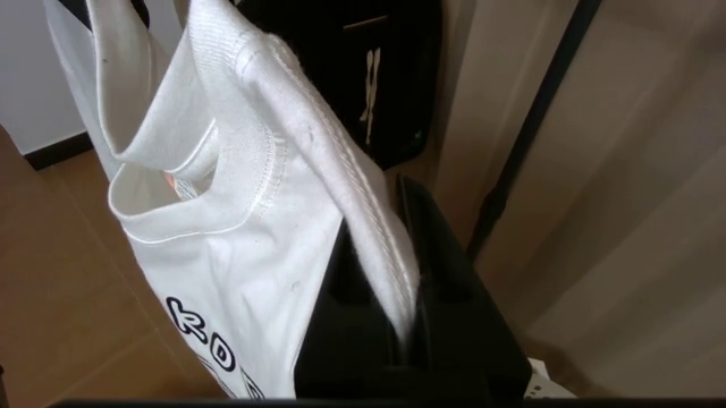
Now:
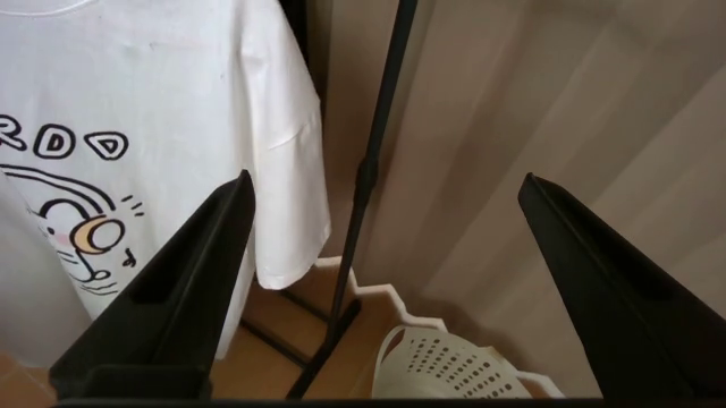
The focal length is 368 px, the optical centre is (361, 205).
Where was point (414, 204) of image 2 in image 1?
[527, 238]
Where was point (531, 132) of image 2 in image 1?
[680, 176]
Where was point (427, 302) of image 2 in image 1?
[529, 341]
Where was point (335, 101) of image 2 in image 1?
[456, 130]
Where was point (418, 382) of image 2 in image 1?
out of view
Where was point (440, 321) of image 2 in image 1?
[541, 364]
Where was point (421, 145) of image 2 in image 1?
[544, 179]
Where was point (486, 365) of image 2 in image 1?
out of view
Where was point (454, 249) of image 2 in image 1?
[568, 291]
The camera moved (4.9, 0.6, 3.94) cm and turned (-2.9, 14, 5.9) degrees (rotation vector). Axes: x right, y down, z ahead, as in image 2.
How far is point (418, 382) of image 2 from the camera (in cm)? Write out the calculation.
In image 1: out of view, so can't triangulate
Depth by eye ≈ 108.1 cm
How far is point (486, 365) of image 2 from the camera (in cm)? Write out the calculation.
In image 1: out of view, so can't triangulate
Depth by eye ≈ 94.2 cm
